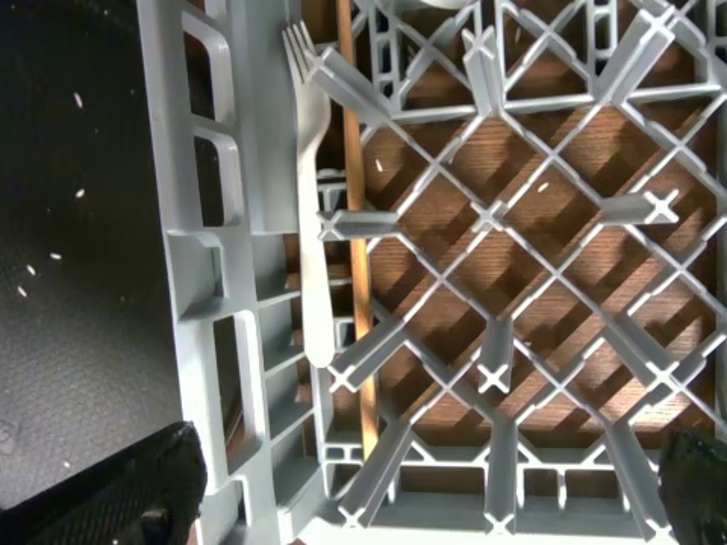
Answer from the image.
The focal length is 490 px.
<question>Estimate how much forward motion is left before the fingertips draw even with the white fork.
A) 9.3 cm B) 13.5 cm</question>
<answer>B</answer>
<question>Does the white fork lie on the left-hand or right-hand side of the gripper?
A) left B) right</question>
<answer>A</answer>
